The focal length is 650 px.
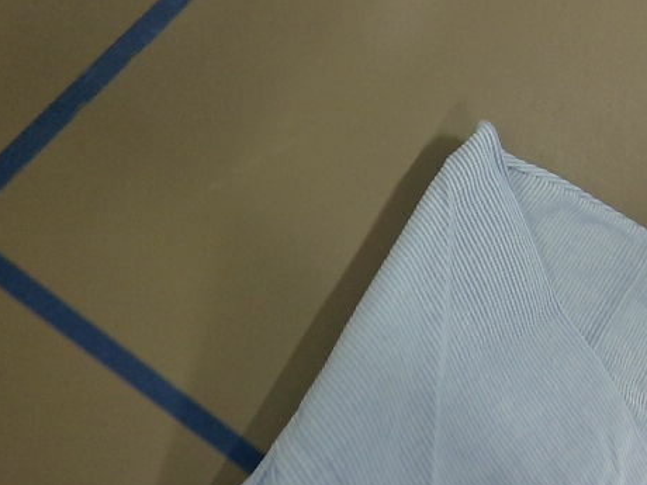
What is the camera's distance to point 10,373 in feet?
0.83

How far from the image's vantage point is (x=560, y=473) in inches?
12.95

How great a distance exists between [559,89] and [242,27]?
181 millimetres

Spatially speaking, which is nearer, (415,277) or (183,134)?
(183,134)

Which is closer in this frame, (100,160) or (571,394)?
(100,160)

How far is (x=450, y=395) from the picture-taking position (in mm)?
315

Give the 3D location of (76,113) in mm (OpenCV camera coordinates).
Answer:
(-101, -53, 275)

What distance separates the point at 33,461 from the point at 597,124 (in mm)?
329

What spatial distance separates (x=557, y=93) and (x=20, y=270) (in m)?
0.29

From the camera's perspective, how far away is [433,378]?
31.3cm

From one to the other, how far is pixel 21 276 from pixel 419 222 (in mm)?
177

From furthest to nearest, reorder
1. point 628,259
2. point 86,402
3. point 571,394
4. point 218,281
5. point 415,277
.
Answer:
point 628,259
point 571,394
point 415,277
point 218,281
point 86,402

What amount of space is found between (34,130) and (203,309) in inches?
3.89

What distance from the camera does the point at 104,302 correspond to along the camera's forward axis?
0.27m

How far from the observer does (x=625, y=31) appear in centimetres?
38.8

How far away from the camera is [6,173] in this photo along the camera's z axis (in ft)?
0.86

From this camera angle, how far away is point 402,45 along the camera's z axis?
0.33 metres

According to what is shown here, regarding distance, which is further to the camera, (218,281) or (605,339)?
(605,339)

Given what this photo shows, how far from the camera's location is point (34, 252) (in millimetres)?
263

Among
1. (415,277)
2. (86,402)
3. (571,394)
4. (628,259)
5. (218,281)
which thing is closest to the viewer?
(86,402)

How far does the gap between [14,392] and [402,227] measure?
7.13 inches

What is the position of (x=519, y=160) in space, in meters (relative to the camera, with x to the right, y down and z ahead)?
(0.105, -0.044, 0.348)

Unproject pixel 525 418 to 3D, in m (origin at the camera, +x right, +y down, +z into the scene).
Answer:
(0.103, 0.089, 0.327)
